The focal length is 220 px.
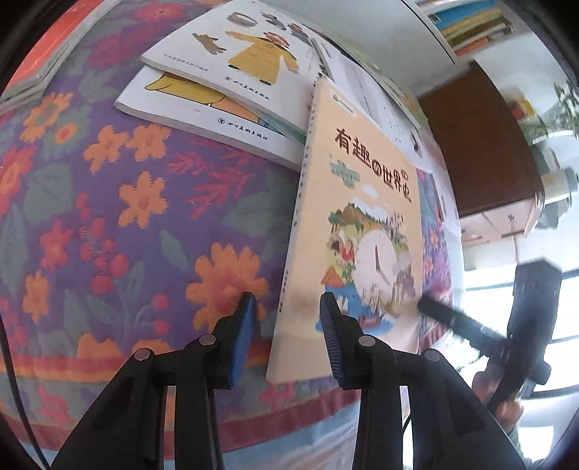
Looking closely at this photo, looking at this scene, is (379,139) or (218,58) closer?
(218,58)

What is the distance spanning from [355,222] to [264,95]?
0.118 meters

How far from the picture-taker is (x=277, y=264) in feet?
0.460

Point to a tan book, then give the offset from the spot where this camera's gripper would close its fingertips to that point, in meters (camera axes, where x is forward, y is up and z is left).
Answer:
(362,216), offset (0.032, 0.053, -0.057)

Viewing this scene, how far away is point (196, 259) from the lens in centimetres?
11.6

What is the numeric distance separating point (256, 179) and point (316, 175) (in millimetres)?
39

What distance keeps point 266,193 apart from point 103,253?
108 mm

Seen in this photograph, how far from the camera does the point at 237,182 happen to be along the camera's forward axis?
136 mm

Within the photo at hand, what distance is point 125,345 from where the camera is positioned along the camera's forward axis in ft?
0.280

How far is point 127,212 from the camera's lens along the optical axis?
0.099 metres

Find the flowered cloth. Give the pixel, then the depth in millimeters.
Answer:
(126, 216), 98 millimeters

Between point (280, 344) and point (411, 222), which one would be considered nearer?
point (280, 344)

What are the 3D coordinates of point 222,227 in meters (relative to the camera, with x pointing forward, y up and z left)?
(0.127, 0.008, 0.038)

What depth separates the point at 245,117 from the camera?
0.452 feet

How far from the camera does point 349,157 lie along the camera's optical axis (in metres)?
0.163

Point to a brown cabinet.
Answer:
(488, 144)

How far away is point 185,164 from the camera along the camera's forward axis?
0.394 ft

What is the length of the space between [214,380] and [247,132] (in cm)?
14.2

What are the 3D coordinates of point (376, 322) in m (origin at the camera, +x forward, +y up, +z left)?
(0.161, -0.066, -0.072)

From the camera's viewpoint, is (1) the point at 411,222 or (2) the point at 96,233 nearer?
(2) the point at 96,233
